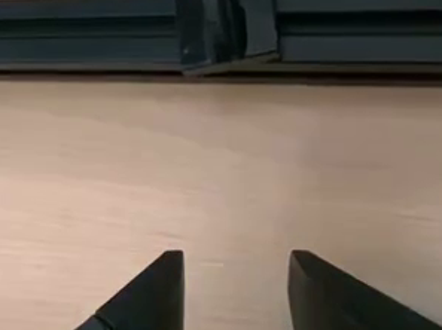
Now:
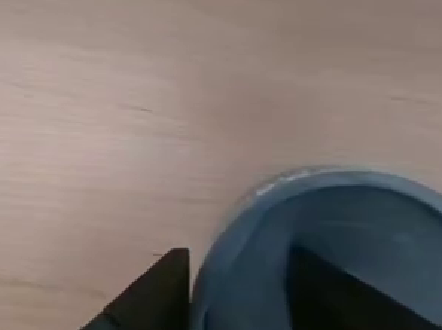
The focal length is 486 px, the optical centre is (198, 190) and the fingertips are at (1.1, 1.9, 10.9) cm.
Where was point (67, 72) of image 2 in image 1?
[113, 206]
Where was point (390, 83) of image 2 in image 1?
[401, 205]
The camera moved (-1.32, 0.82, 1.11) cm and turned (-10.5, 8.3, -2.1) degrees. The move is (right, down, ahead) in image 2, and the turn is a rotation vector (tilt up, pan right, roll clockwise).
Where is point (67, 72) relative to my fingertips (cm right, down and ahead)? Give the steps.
Same point in image 1: (113, 206)
Lens distortion: small
Corrected for the turn = (113, 206) rotated by (10.5, -8.3, 2.1) degrees = (37, 111)
Shift in y = 111 − 72 = 39 px
Pixels from centre = 111 − 190 = -79 px
Depth = (focal length × move down − pixels from centre × move ahead) ÷ shift = (486 × 0.82 − (-79) × 1.11) ÷ 39 = (398.52 − (-87.69)) ÷ 39 = 486.21 ÷ 39 = 12.5 cm
Right of the camera = (x − centre x) × depth ÷ focal length = (67 − 198) × 12.5 ÷ 486 = -3.4 cm
Down from the camera = (y − centre y) × depth ÷ focal length = (72 − 190) × 12.5 ÷ 486 = -3.0 cm
Offset = (right, down, depth) − fingertips = (-3.4, -3.0, 12.5) − (1.1, 1.9, 10.9) = (-4.5, -4.9, 1.6) cm
Between the fingers? no
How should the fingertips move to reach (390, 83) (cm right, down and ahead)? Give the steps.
Same point in image 1: (401, 205)
Lens distortion: small
Corrected for the turn = (401, 205) rotated by (10.5, -8.3, 2.1) degrees = (325, 123)
Shift in x = 325 − 390 = -65 px
Pixels from centre = 325 − 198 = 127 px
Depth = (focal length × move right − pixels from centre × move ahead) ÷ shift = (486 × (-1.32) − 127 × 1.11) ÷ (-65) = (-641.52 − 140.97) ÷ (-65) = -782.49 ÷ (-65) = 12.0 cm
Right of the camera = (x − centre x) × depth ÷ focal length = (390 − 198) × 12.0 ÷ 486 = 4.7 cm
Down from the camera = (y − centre y) × depth ÷ focal length = (83 − 190) × 12.0 ÷ 486 = -2.6 cm
Offset = (right, down, depth) − fingertips = (4.7, -2.6, 12.0) − (1.1, 1.9, 10.9) = (3.6, -4.5, 1.1) cm
Between the fingers? no
